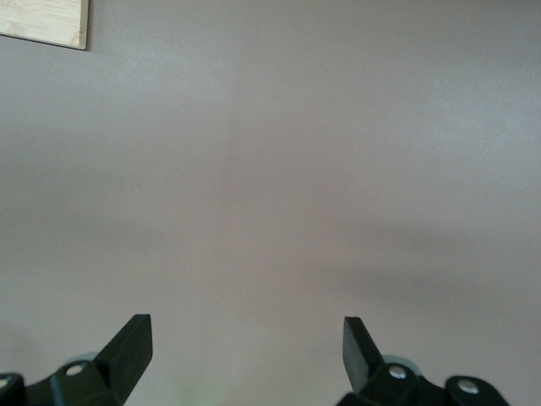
Input: between pixel x=184, y=260 and pixel x=196, y=25 which is further from camera
Tell me briefly.
Output: Comparing how far pixel x=184, y=260 and pixel x=196, y=25 are from the camera, the farther is pixel x=184, y=260.
Input: What's the camera's distance to pixel x=257, y=36? Roughly is fine. Tell me briefly.
Output: Seen from the camera, pixel x=257, y=36 lies at a depth of 476 mm.
Input: How far from the camera would you say pixel x=14, y=326 is? Roughly is fine. Tell me briefly.
Output: Along the camera's viewing axis, pixel x=14, y=326 is 605 mm out.
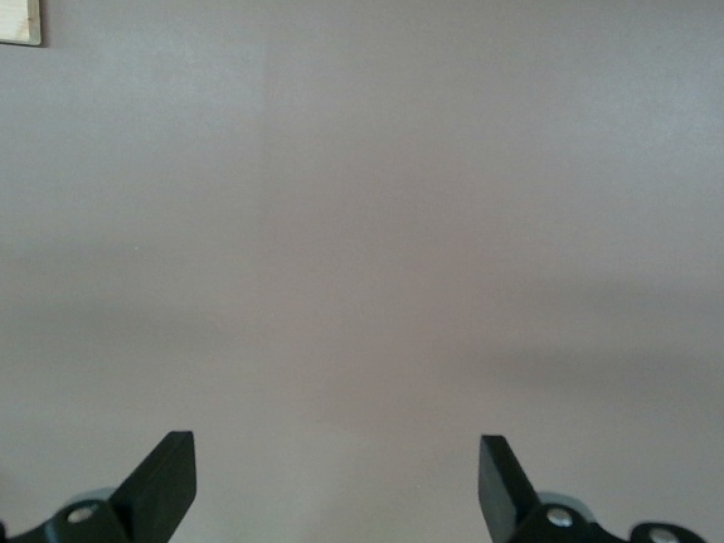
Input: between pixel x=163, y=339 and pixel x=569, y=3 which is further from camera
Tell me briefly.
Output: Comparing how far pixel x=163, y=339 and pixel x=569, y=3 are from the camera, the farther is pixel x=163, y=339.
Input: What's the camera's distance to pixel x=35, y=175? Roughly is fine. Tell me briefly.
Output: Seen from the camera, pixel x=35, y=175 lies at a depth of 540 mm.
Input: How far from the camera would you say pixel x=40, y=504 is? Roughly is fine. Tell me briefly.
Output: Along the camera's viewing axis, pixel x=40, y=504 is 643 mm out.
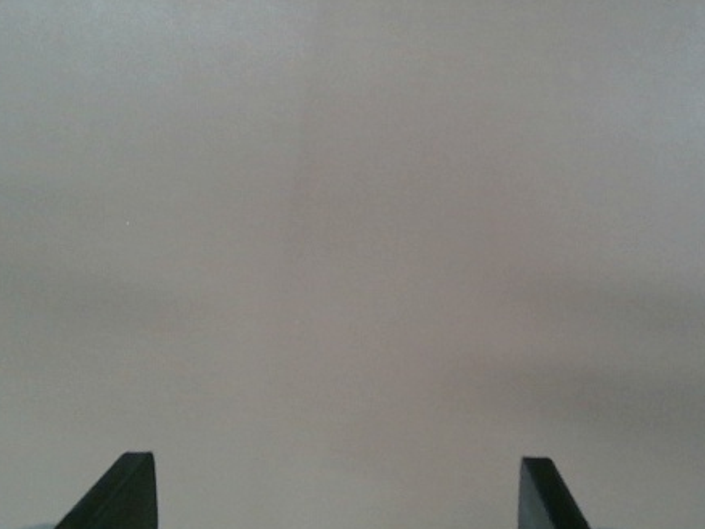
Input: between pixel x=588, y=135 and pixel x=411, y=428 which is further from camera
Tell me briefly.
Output: Comparing how far pixel x=588, y=135 and pixel x=411, y=428 are from the camera, the farther is pixel x=411, y=428.
Input: What's the camera's distance to pixel x=525, y=63? Roughly is fine. Tell me briefly.
Output: Seen from the camera, pixel x=525, y=63 lies at a depth of 479 mm.
Input: How far from the camera would you say pixel x=63, y=203 is? Roughly is fine. Tell me briefly.
Output: Along the camera's viewing axis, pixel x=63, y=203 is 549 mm out.
